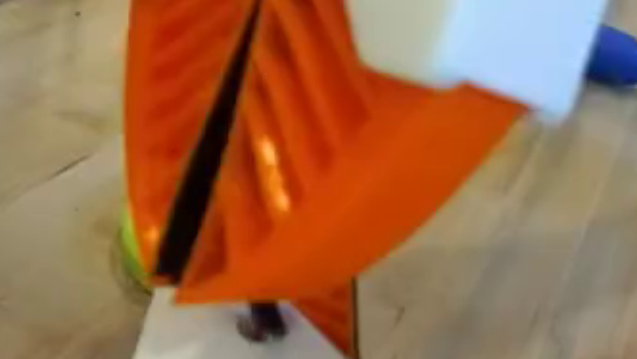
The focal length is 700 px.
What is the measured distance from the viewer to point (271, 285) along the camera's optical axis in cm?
12.2

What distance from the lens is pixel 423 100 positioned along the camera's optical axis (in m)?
0.10

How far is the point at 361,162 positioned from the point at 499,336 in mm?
288

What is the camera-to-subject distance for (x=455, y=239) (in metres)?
0.42

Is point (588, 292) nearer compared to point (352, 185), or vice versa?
point (352, 185)

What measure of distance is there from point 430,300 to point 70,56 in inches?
12.34

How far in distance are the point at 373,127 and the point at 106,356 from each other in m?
0.26

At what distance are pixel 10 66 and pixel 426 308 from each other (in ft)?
1.08

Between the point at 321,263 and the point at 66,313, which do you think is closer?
the point at 321,263

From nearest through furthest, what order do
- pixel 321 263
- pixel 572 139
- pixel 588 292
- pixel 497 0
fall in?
pixel 497 0 → pixel 321 263 → pixel 588 292 → pixel 572 139

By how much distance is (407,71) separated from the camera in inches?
3.66

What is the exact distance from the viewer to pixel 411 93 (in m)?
0.10

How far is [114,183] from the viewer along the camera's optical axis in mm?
414

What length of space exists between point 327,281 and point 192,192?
0.03m

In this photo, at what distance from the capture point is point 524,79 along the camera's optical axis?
9.9cm

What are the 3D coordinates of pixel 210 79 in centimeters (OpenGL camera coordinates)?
(-2.1, 2.0, -13.9)

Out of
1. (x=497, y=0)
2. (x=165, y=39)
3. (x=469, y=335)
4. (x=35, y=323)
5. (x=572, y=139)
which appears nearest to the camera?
(x=497, y=0)

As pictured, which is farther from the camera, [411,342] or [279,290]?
[411,342]

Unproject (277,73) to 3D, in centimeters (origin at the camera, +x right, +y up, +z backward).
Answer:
(-0.7, 1.8, -12.0)

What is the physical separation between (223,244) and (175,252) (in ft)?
0.05

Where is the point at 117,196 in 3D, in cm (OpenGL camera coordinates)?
(-11.4, -1.0, -40.6)

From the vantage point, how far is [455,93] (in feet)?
0.32

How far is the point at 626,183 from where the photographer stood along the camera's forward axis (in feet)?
1.63
